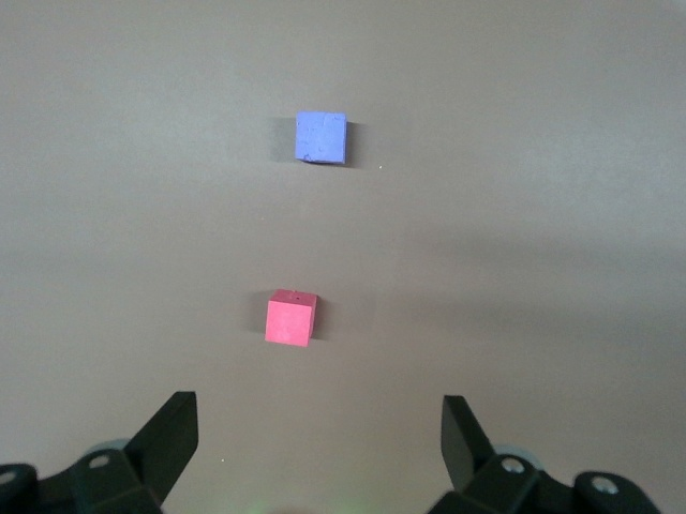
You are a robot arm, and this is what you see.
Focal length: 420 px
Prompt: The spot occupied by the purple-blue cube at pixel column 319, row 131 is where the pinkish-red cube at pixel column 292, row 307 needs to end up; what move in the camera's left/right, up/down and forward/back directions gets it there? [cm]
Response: 4.0 centimetres right, 22.6 centimetres up and 4.5 centimetres back

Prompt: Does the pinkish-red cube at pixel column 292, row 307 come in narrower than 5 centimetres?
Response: no

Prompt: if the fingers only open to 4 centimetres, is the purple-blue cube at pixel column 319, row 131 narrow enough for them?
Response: no

